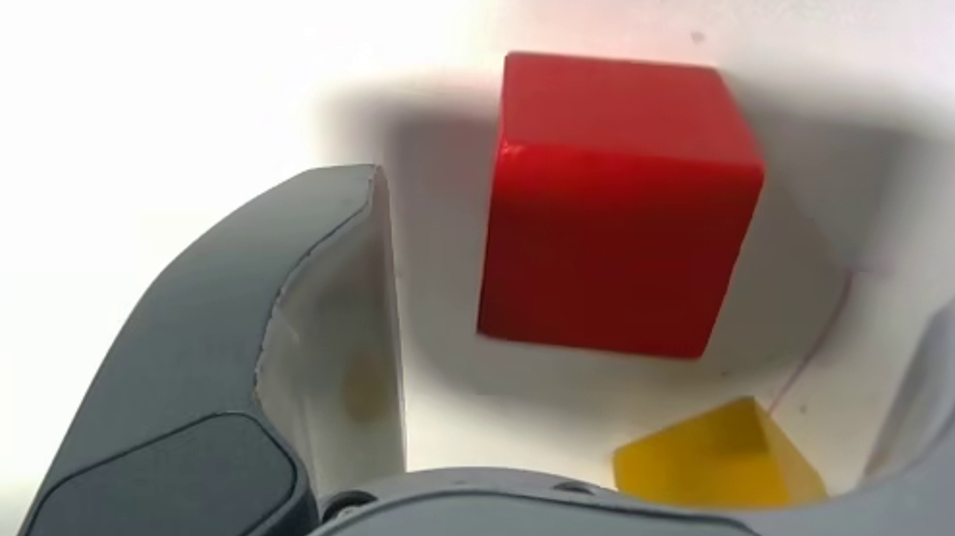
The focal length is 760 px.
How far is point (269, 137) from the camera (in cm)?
16.6
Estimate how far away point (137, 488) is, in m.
0.069
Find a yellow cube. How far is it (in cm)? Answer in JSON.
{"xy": [716, 454], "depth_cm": 17.9}
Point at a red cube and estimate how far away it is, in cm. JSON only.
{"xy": [616, 203], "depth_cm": 11.1}
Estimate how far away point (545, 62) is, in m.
0.140
